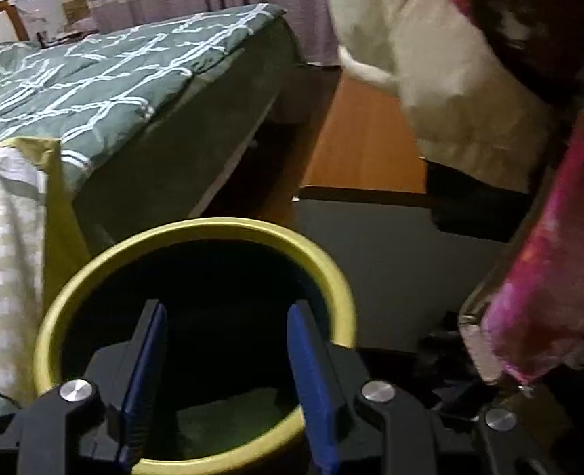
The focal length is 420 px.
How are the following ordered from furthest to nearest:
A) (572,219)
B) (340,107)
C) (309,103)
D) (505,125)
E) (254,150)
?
(309,103) > (254,150) > (340,107) > (505,125) > (572,219)

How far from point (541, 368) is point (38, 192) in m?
0.50

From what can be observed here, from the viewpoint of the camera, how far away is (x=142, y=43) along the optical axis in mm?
1628

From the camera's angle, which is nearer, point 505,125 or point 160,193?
point 505,125

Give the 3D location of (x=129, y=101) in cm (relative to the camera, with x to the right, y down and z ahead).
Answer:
(-42.1, -35.9, 99.4)

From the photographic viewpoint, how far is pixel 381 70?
312mm

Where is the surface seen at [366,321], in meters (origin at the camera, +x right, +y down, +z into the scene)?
(0.143, 0.158, 0.767)

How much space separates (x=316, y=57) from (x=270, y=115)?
0.88 meters

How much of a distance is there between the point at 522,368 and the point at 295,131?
2.00 m

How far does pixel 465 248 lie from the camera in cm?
60.9

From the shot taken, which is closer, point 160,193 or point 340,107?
point 340,107

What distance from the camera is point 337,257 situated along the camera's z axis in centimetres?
69.0

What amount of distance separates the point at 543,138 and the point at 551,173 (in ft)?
0.09

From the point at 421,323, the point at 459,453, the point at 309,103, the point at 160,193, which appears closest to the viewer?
the point at 459,453

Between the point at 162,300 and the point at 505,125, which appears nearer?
the point at 505,125

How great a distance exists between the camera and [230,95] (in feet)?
4.62

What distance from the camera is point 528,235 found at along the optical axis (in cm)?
24.6

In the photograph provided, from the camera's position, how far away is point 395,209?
1.989 ft

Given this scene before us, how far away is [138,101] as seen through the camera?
0.99 meters

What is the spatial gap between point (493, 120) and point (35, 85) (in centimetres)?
172.0

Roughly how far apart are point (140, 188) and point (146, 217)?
0.08m

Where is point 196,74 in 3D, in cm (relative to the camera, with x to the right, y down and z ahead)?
(-29.8, -52.2, 123.8)

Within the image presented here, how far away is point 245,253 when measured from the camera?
368mm
